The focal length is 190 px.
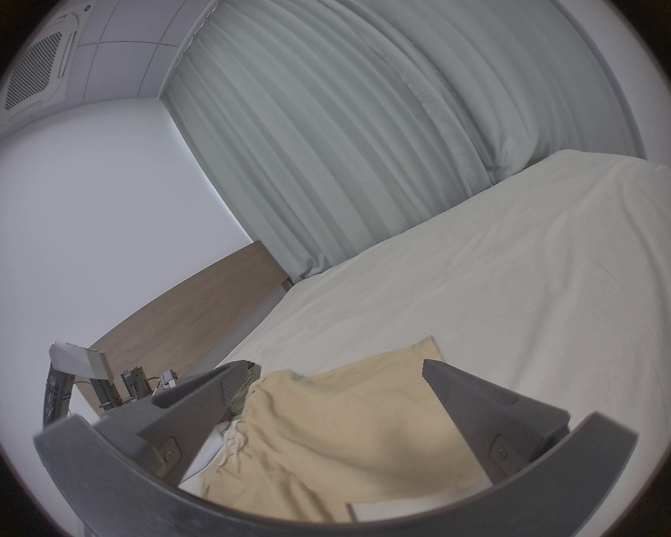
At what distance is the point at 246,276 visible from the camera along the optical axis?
1.247 meters

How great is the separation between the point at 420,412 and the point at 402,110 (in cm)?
114.4

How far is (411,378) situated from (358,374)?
0.327 feet

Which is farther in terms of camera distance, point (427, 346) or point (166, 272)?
point (166, 272)

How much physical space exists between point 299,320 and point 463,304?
2.004 feet

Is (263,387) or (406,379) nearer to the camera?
(406,379)

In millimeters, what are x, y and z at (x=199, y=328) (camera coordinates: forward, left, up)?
(882, 757, -331)

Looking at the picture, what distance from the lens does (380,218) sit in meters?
1.063

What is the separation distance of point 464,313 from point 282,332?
66.5 cm

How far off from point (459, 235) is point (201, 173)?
186.4cm

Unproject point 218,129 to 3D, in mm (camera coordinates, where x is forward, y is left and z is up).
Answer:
(1099, 898, 1069)

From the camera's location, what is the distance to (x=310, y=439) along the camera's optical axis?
0.213m

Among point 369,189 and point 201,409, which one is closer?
point 201,409

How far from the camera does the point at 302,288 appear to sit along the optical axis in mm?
1221

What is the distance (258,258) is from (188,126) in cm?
136.1

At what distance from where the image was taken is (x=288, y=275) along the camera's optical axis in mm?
1458

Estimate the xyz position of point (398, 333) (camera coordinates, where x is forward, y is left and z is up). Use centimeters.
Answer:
(35.8, -12.6, -13.1)

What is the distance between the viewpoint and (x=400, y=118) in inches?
30.31

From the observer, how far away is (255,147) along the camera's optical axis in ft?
3.585

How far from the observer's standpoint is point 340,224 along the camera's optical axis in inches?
45.67

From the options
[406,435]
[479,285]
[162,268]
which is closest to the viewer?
[406,435]

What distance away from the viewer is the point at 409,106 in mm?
726

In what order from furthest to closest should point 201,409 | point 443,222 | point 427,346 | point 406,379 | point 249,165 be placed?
point 249,165, point 443,222, point 427,346, point 406,379, point 201,409
